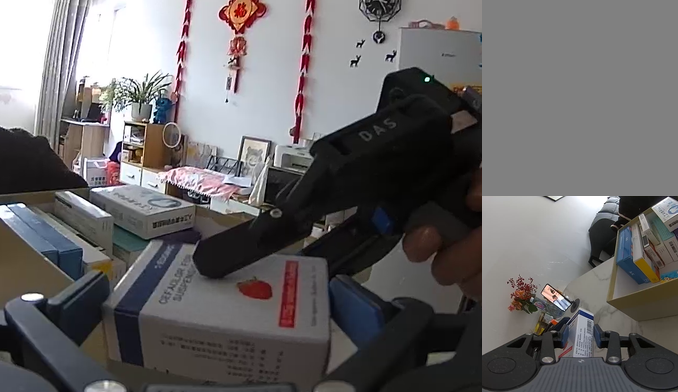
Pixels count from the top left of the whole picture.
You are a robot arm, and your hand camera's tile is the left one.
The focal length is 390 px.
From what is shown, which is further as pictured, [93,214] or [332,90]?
[332,90]

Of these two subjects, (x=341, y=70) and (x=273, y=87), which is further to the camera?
(x=273, y=87)

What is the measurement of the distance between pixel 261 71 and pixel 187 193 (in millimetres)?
1118

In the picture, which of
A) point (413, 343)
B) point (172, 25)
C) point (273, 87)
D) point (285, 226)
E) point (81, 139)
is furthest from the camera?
point (81, 139)

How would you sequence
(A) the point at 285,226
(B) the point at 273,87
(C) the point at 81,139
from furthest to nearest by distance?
1. (C) the point at 81,139
2. (B) the point at 273,87
3. (A) the point at 285,226

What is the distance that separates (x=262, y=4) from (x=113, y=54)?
7.290ft

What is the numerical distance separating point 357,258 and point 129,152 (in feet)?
11.984

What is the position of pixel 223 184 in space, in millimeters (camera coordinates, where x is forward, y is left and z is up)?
(2891, 131, 86)

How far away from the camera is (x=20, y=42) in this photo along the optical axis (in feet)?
12.882

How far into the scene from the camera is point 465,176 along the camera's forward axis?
8.06 inches

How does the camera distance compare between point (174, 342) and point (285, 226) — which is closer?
point (174, 342)

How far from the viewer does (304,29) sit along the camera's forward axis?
2568 mm

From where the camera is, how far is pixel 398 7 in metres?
2.078

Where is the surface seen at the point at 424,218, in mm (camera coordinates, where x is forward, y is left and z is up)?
(192, -98, -12)

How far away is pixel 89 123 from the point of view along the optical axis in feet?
14.022

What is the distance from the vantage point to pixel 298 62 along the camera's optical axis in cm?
263.0

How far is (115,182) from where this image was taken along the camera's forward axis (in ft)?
12.539

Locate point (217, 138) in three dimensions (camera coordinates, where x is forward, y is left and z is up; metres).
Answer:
(3.224, 0.190, 0.480)

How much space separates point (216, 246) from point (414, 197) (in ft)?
0.365

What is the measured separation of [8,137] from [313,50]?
214.3cm

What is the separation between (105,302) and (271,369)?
63 millimetres

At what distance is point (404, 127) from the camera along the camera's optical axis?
172 millimetres

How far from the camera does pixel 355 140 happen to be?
0.543ft
